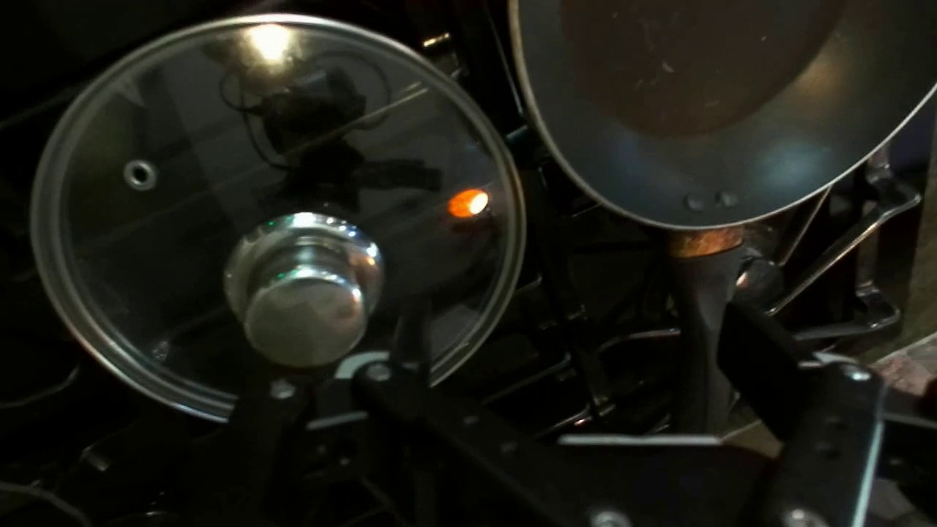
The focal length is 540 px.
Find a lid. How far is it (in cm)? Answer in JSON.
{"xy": [278, 189], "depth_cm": 22.5}
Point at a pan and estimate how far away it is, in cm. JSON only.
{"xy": [711, 105], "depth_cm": 24.7}
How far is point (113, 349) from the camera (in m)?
0.230
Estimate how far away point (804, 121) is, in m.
0.249
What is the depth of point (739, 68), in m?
0.242
